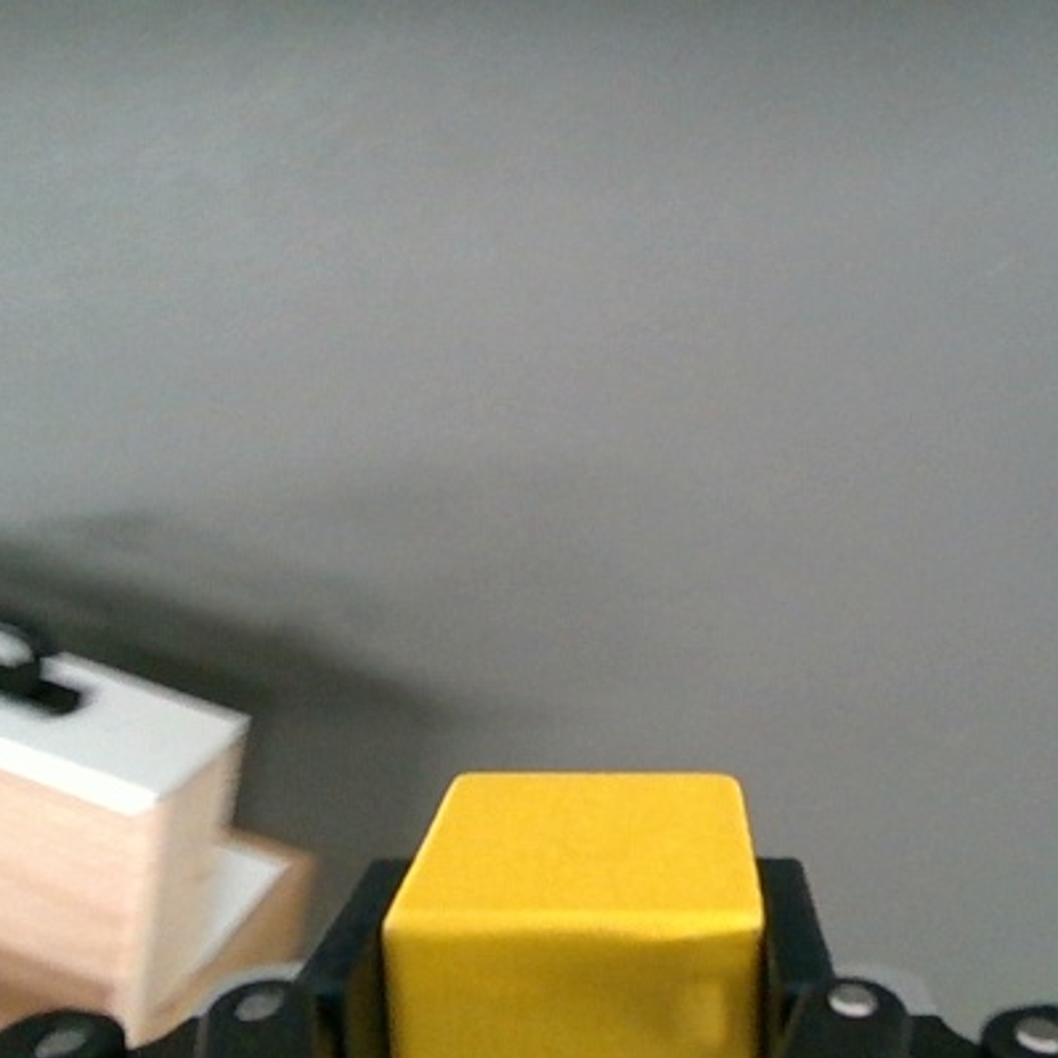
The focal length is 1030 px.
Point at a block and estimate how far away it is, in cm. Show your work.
Position in the image: (574, 937)
Edges: (388, 983), (759, 983)
Span in the image = 759 − 388 = 371 px
Actual span ≈ 4.7 cm
Depth = focal length × actual span ÷ span in the image = 1030 × 4.7 ÷ 371 = 13.0 cm
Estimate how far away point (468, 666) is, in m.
0.600
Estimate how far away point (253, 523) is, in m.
0.591
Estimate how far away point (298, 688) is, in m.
0.624
